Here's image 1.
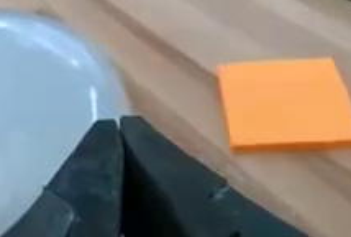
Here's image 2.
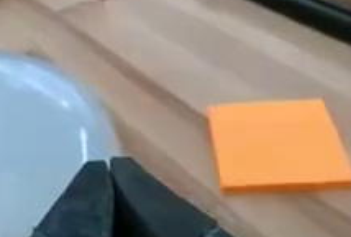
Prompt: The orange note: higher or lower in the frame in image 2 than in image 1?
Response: lower

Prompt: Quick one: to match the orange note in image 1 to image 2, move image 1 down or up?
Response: down

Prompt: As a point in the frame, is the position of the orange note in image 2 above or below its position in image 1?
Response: below

